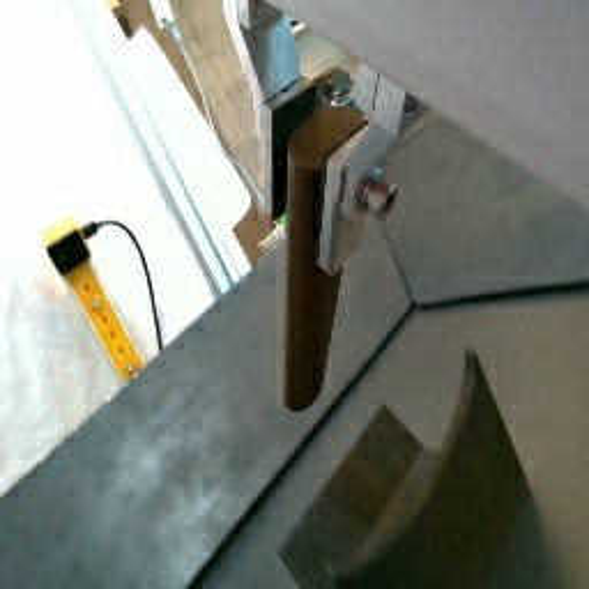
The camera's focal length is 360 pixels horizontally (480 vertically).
nearer to lens (point (x=551, y=304) / point (x=461, y=479)):
point (x=461, y=479)
point (x=518, y=456) depth value (centimeters):
23.1
viewer distance to point (x=334, y=143) (centimeters):
12.4
distance from camera to point (x=284, y=65) (centimeters):
12.0
point (x=219, y=307) camera distance (centimeters):
50.7
true distance point (x=334, y=143) to point (x=509, y=514) (centimeters):
18.9
